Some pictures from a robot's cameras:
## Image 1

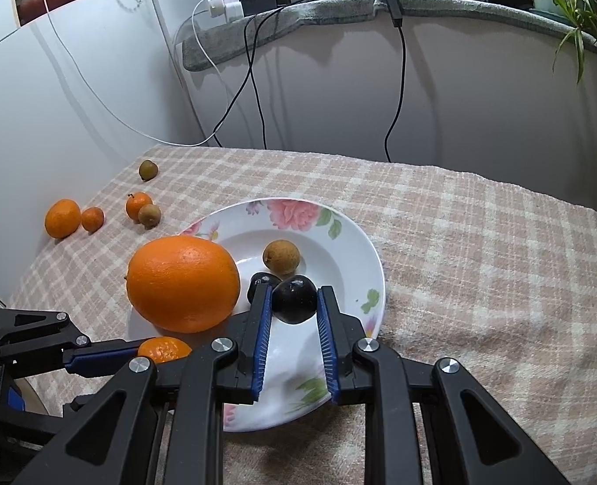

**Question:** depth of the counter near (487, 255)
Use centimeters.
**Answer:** Looking through the camera, the counter near (487, 255) is about 17.6 cm away.

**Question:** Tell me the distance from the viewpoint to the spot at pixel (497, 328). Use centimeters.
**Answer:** In camera coordinates, the spot at pixel (497, 328) has a depth of 13.6 cm.

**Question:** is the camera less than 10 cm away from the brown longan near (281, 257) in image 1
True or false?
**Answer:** False

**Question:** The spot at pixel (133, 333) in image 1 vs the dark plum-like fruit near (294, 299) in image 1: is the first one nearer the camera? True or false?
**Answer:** False

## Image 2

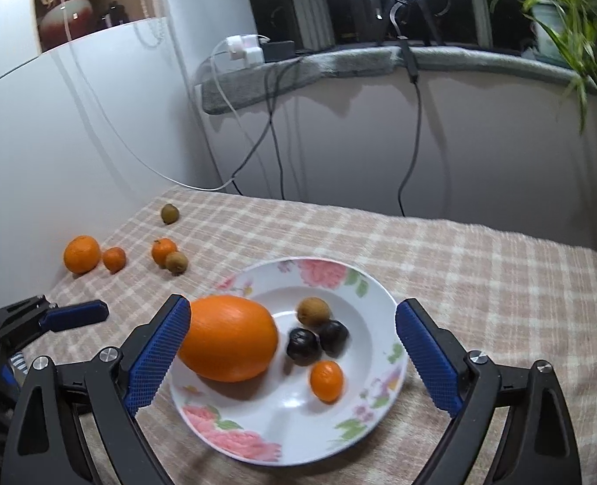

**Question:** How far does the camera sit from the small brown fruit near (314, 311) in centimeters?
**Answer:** The camera sees the small brown fruit near (314, 311) at a depth of 20.7 cm.

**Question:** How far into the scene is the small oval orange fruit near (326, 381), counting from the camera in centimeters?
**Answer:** The photo places the small oval orange fruit near (326, 381) at a depth of 16.0 cm.

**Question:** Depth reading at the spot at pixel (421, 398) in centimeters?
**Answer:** Seen from the camera, the spot at pixel (421, 398) lies at a depth of 15.4 cm.

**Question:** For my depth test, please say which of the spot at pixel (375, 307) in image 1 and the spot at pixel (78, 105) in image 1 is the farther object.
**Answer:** Looking at the spot at pixel (375, 307) in image 1 and the spot at pixel (78, 105) in image 1, the one further back is the spot at pixel (78, 105) in image 1.

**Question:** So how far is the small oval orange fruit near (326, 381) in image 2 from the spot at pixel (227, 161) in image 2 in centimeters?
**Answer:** The distance separating the small oval orange fruit near (326, 381) in image 2 and the spot at pixel (227, 161) in image 2 is roughly 58.0 cm.

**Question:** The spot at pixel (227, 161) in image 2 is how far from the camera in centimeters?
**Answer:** The spot at pixel (227, 161) in image 2 is at a depth of 62.5 cm.

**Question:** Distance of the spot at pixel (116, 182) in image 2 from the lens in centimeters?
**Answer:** In camera coordinates, the spot at pixel (116, 182) in image 2 has a depth of 43.9 cm.

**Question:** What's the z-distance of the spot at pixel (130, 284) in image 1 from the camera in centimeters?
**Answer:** From the lens, the spot at pixel (130, 284) in image 1 is about 14.2 cm away.

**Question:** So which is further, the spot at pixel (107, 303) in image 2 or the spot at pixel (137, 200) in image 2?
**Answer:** Of the spot at pixel (107, 303) in image 2 and the spot at pixel (137, 200) in image 2, the one sitting further away is the spot at pixel (137, 200) in image 2.

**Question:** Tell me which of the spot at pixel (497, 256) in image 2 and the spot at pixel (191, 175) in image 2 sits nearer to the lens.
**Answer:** Between the spot at pixel (497, 256) in image 2 and the spot at pixel (191, 175) in image 2, the one more in the foreground is the spot at pixel (497, 256) in image 2.

